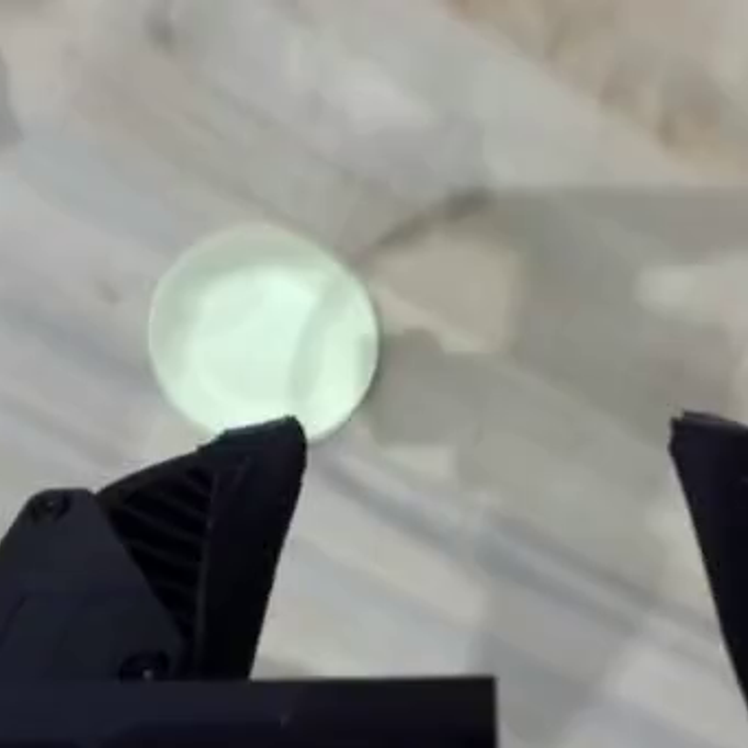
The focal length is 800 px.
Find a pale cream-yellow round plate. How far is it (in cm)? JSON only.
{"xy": [262, 325], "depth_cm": 41.0}
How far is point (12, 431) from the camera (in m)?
0.42
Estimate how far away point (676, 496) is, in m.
0.45
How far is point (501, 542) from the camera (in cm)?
44.8
